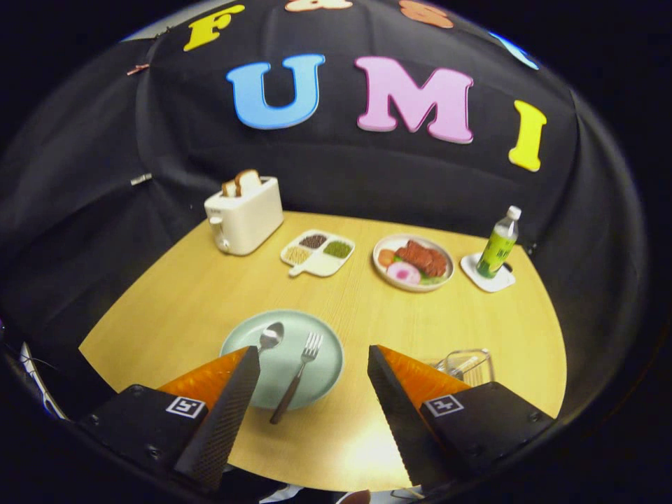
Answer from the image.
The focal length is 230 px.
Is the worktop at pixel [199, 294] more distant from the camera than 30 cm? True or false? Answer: True
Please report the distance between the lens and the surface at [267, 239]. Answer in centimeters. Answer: About 64.8 cm
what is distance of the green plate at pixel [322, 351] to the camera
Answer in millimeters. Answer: About 339 mm
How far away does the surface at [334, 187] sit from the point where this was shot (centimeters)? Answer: About 72.5 cm
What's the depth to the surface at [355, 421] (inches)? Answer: About 9.2 in
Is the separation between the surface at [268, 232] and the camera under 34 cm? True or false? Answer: False
